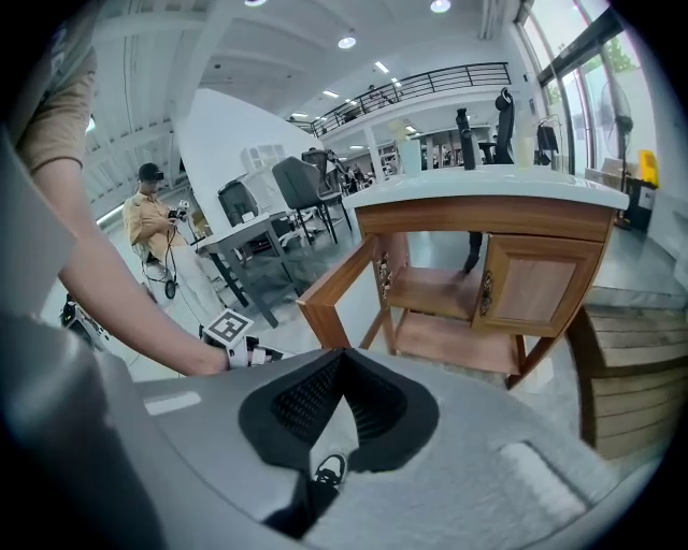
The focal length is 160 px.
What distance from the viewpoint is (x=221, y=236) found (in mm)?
840

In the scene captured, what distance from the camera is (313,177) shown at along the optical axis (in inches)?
45.48

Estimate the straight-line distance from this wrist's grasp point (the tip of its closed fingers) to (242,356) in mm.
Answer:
214

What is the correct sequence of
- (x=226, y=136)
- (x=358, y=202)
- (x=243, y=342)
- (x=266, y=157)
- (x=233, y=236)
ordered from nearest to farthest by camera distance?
(x=243, y=342)
(x=358, y=202)
(x=233, y=236)
(x=226, y=136)
(x=266, y=157)

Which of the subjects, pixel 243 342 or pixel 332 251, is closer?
pixel 243 342

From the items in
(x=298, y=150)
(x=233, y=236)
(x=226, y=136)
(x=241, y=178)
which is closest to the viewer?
(x=233, y=236)

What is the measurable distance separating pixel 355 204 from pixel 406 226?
0.125 m

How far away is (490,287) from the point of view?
29.2cm

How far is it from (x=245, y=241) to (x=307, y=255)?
0.601 metres

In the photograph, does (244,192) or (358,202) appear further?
(244,192)

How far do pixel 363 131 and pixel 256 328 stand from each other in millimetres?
6703

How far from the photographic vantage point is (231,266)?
891 mm

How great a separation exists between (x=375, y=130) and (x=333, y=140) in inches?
64.17

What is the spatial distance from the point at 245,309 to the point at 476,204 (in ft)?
6.158

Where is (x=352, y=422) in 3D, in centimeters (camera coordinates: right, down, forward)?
(4.2, 69.0, 58.0)

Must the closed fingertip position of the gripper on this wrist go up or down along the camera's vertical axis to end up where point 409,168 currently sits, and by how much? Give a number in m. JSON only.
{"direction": "up", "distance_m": 0.413}

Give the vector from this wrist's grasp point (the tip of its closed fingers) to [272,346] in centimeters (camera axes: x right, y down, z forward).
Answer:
(-49.1, 48.0, 93.1)

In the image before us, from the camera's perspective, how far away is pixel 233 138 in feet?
7.518

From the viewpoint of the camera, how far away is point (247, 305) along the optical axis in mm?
1589

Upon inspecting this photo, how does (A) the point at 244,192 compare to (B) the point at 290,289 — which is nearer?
(B) the point at 290,289

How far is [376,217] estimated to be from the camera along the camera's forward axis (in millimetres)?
368

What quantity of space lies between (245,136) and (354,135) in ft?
14.048

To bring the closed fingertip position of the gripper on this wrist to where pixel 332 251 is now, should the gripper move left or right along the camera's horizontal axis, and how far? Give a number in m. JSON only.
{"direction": "left", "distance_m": 0.080}

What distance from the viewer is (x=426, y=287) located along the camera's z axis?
0.534 meters

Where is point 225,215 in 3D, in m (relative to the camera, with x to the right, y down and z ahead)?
(-1.699, -0.808, 1.982)

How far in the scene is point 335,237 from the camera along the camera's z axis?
1.489 m

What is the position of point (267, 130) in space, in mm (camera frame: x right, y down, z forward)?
(-1735, -3231, 2829)
